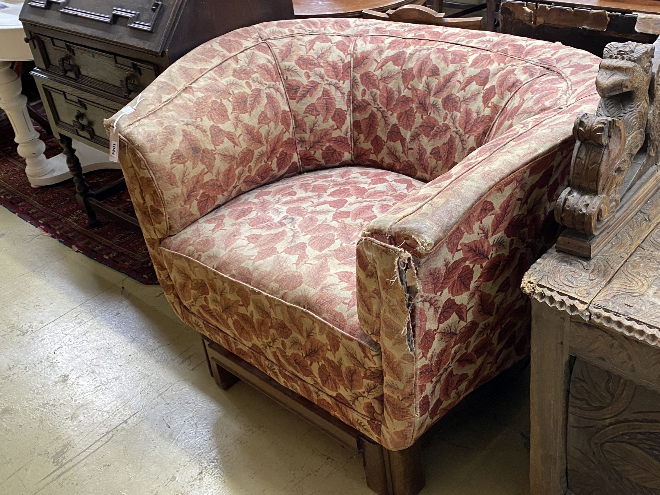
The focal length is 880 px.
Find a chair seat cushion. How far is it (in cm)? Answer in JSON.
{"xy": [291, 283], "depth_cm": 168.4}
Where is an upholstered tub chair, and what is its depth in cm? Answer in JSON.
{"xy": [354, 211], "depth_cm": 188.9}
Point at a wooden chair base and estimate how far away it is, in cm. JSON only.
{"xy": [375, 455], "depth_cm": 172.9}
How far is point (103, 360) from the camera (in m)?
2.218
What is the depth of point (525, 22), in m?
2.097
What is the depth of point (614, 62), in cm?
138.1
